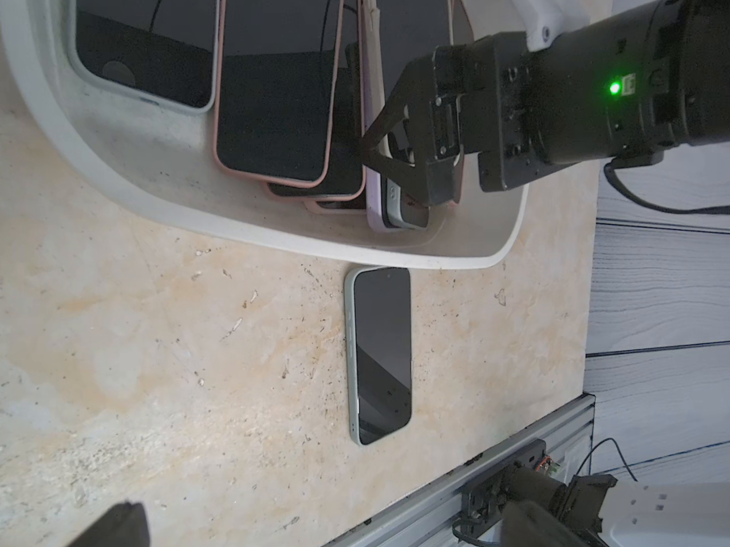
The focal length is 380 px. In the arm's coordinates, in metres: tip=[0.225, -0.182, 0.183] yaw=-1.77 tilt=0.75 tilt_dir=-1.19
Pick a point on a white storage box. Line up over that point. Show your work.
White storage box: at (35, 82)
Going straight down, the gripper lands at: (137, 365)
Offset right in the image ≈ -0.046 m
Offset up in the image ≈ 0.113 m
Image right, in the arm's axes = (cos(yaw), sin(yaw)) = (cos(-1.77), sin(-1.77)) = (-0.198, -0.980)
Image up, in the arm's axes = (-sin(yaw), cos(yaw)) = (0.980, -0.198)
Move = offset right × image right + offset up × image up = -0.046 × (-0.198, -0.980) + 0.113 × (0.980, -0.198) = (0.120, 0.023) m
New position = tip + move = (0.225, -0.182) + (0.120, 0.023) = (0.345, -0.159) m
Length of the move = √(0.120² + 0.023²) = 0.122 m
Lined up before moving (within 0.02 m)? 0.122 ≥ 0.02, so no
